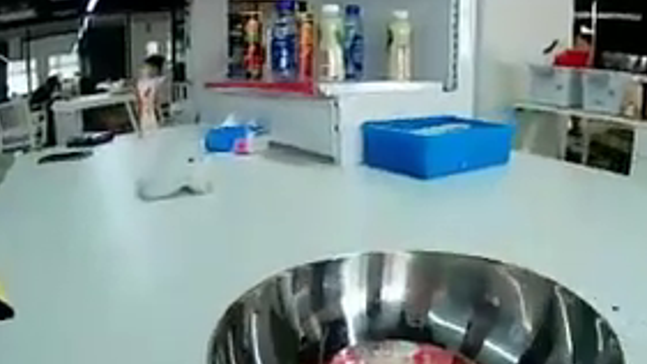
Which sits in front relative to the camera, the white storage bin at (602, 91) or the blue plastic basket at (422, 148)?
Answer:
blue plastic basket
